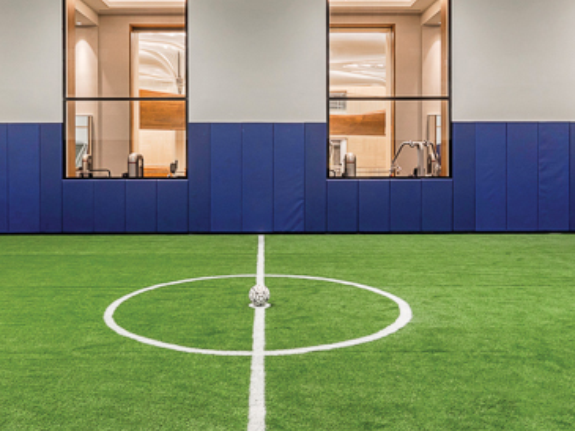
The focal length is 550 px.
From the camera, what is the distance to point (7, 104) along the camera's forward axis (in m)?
9.27

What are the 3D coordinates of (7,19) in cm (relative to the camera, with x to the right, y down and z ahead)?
(-494, -345, 907)

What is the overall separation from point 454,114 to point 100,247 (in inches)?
249

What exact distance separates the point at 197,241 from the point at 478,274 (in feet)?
14.0

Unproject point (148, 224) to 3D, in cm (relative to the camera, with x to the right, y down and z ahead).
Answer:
(-243, 12, 953)

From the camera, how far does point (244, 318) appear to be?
435 centimetres

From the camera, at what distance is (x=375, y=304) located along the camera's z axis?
484 cm

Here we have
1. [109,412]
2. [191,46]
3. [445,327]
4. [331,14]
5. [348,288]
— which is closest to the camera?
[109,412]

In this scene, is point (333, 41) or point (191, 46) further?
point (333, 41)

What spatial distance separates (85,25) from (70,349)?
40.3 ft

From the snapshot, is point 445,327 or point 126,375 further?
point 445,327

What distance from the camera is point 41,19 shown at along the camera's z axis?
29.9 ft

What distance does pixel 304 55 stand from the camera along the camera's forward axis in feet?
30.7

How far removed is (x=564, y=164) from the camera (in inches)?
384

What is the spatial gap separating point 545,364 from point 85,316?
3282 mm

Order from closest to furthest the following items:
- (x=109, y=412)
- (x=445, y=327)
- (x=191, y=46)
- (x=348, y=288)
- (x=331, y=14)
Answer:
(x=109, y=412) → (x=445, y=327) → (x=348, y=288) → (x=191, y=46) → (x=331, y=14)

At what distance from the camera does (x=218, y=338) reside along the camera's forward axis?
12.7 ft

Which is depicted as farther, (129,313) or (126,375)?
(129,313)

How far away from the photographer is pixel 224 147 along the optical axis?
9497 millimetres

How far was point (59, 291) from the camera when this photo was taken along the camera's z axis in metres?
5.22

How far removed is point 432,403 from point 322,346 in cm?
93

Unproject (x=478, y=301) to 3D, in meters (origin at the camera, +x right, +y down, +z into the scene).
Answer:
(1.66, 0.72, 5.01)

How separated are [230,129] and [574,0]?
6.45 metres
